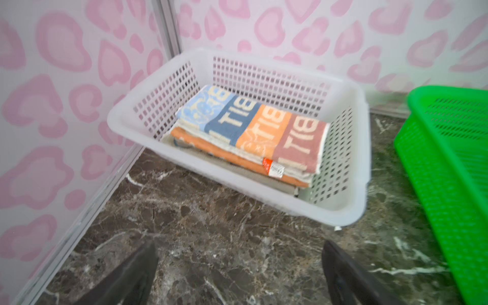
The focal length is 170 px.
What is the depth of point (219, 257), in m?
0.24
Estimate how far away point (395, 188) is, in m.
0.30
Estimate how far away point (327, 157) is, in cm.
28.1
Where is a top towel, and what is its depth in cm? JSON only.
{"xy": [280, 136], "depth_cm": 30.0}
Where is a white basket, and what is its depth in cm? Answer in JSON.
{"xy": [310, 93], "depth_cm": 33.9}
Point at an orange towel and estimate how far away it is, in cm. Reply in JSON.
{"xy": [180, 135], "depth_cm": 30.9}
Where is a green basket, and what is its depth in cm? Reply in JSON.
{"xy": [434, 130], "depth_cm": 25.1}
